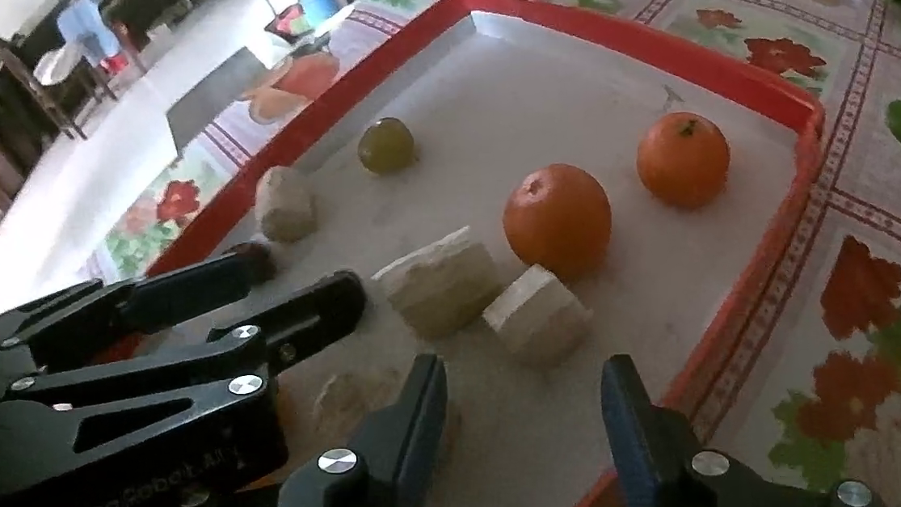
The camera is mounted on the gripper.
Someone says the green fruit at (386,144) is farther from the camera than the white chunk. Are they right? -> yes
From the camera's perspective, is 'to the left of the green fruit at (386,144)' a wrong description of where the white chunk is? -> yes
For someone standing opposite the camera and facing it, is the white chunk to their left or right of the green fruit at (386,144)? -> left
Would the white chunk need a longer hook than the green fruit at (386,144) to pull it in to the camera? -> no
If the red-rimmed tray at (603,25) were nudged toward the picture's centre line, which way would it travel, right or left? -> left
